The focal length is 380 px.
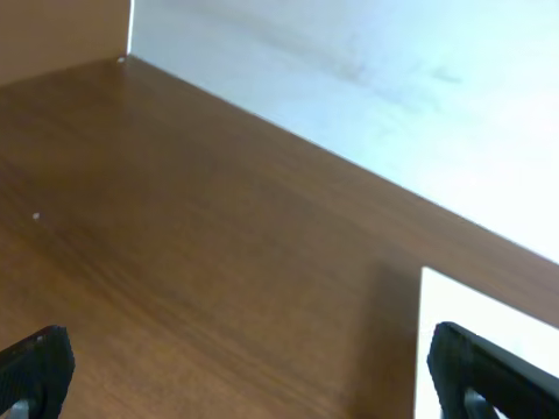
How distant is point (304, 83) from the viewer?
592 mm

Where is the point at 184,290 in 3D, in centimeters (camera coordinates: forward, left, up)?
(34.2, 8.7, -7.4)

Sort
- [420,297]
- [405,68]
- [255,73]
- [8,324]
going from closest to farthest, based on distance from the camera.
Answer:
[8,324] < [420,297] < [405,68] < [255,73]

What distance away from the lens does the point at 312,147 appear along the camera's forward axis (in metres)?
0.63

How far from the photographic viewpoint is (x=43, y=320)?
0.918ft

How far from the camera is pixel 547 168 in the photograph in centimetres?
52.2

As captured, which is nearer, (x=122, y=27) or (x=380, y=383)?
(x=380, y=383)

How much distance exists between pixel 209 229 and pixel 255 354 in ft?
0.49

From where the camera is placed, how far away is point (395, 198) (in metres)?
0.58

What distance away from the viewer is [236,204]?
0.46 meters

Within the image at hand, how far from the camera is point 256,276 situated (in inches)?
15.04

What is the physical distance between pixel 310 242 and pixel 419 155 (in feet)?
0.81

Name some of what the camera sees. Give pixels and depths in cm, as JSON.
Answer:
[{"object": "white wall", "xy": [405, 105], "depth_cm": 55.1}]

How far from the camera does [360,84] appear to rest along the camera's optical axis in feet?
1.84

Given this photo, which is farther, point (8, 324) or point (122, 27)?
point (122, 27)

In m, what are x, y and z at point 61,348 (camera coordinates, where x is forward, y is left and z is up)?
(0.087, 0.053, -0.034)

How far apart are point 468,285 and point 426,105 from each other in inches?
9.80

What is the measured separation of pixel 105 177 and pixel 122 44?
37.2 centimetres
